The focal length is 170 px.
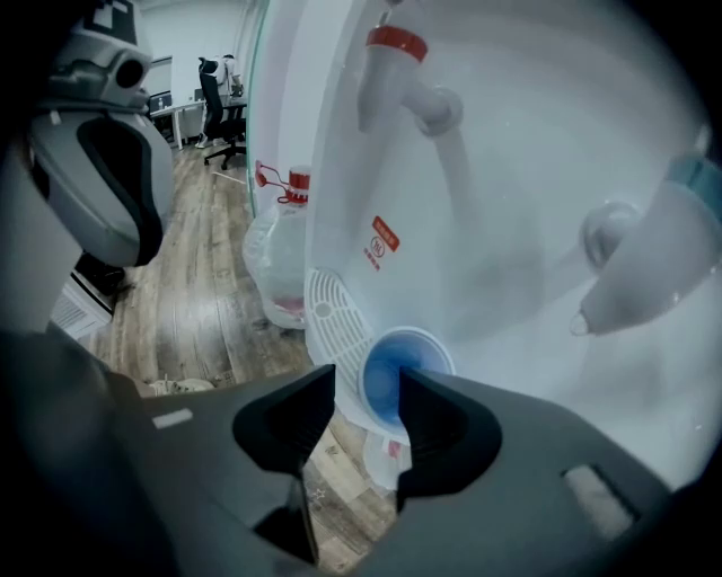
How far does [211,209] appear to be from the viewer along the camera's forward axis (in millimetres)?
850

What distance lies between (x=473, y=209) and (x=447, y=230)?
0.02 meters

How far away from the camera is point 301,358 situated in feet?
1.75

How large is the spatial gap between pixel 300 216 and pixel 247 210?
93.0 cm

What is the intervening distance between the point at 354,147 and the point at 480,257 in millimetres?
132

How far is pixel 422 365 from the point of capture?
118 mm

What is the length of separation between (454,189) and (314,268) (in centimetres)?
19.3

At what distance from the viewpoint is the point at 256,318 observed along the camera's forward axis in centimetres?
56.9

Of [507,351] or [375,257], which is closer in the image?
[507,351]

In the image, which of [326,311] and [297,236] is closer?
[326,311]

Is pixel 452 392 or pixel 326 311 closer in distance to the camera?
pixel 452 392

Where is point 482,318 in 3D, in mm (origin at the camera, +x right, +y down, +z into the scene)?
(70, 20, 88)

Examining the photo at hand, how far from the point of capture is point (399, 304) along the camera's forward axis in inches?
5.67

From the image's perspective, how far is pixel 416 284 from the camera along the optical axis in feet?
0.41

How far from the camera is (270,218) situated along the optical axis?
30.5 centimetres

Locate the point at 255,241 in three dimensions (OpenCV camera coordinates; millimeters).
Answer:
(-217, -89, 307)

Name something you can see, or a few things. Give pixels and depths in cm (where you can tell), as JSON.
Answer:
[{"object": "blue cup", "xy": [395, 371]}, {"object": "red tap", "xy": [388, 67]}, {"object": "drip tray", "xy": [333, 311], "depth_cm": 20.2}]

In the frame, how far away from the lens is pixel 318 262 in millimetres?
225
